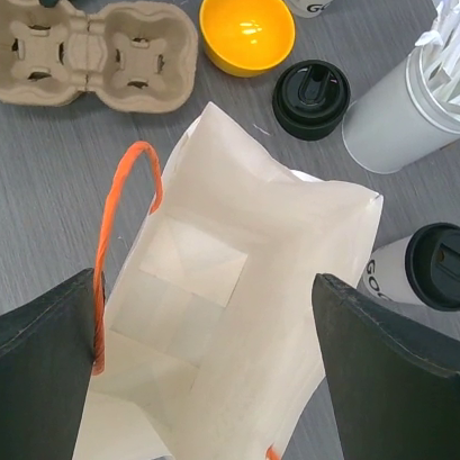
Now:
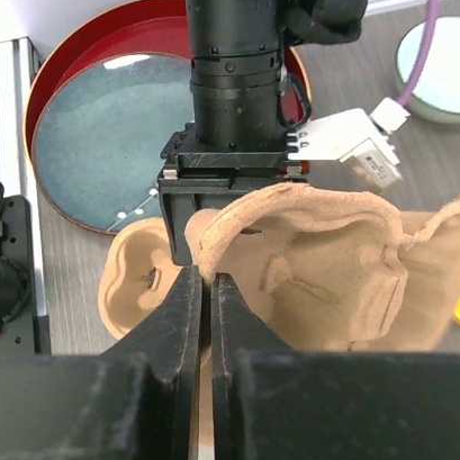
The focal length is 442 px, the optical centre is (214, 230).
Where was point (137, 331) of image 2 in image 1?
on the gripper
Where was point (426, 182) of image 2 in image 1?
out of view
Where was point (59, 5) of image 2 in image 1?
out of view
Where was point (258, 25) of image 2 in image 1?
out of view
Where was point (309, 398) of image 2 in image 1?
on the gripper
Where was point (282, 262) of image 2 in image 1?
out of view
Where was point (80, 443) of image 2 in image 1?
on the gripper
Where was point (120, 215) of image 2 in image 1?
out of view
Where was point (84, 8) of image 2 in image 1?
out of view
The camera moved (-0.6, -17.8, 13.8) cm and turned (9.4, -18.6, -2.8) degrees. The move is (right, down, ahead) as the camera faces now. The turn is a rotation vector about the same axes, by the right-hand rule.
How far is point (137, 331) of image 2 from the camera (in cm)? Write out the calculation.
Same point in image 1: it moves with the camera, so can't triangulate
Depth ≈ 9.3 cm
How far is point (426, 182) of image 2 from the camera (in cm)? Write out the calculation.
Same point in image 1: out of view, so can't triangulate
Depth ≈ 43.6 cm
